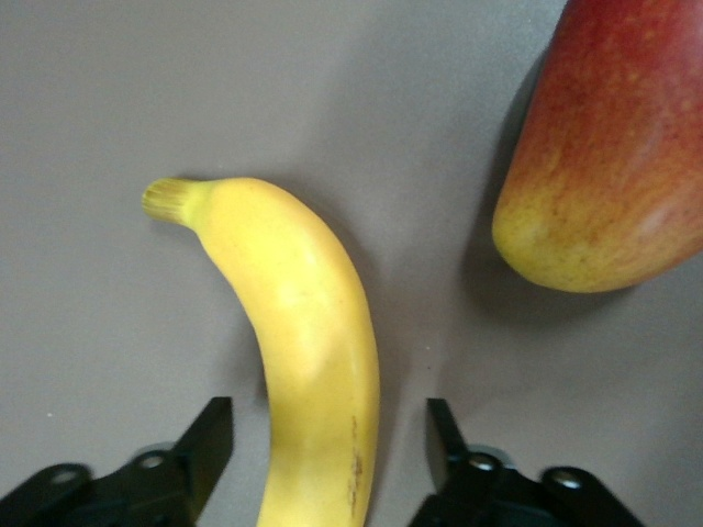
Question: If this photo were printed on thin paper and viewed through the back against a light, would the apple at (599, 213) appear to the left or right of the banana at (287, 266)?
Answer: left

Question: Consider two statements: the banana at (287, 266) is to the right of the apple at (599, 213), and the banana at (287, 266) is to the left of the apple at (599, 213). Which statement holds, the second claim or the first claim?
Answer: the second claim

